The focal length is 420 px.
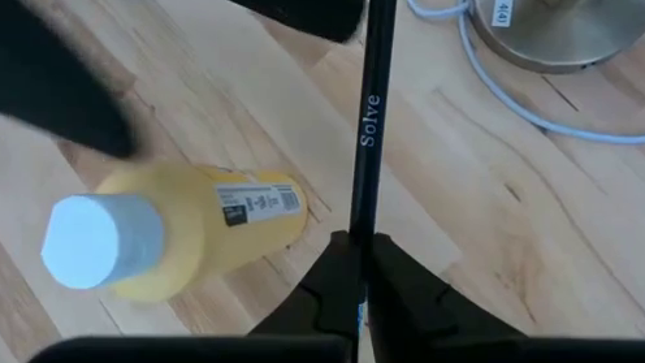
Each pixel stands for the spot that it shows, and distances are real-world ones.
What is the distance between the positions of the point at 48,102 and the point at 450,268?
231 mm

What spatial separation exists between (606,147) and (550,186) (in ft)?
0.118

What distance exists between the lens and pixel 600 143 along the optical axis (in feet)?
0.764

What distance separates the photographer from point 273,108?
0.277m

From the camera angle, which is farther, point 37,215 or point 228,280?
point 37,215

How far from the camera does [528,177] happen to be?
24.1 centimetres

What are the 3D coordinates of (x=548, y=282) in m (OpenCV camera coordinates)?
(0.128, 0.057, 0.238)

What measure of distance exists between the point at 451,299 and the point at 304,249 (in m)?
0.205

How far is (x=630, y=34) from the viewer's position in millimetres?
215

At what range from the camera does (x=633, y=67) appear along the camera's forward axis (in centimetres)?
22.9

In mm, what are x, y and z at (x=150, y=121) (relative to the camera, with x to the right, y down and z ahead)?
(-122, -42, 298)

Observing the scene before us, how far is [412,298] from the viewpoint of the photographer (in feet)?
0.231

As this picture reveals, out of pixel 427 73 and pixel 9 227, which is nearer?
pixel 427 73

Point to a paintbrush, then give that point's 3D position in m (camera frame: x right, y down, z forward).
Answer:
[369, 112], at (0.010, -0.015, 0.093)

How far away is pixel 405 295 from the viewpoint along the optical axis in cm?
7.2

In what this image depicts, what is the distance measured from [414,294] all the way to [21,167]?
1.167 feet

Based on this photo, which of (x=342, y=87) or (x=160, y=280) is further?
(x=342, y=87)

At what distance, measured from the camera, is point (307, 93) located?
0.272m
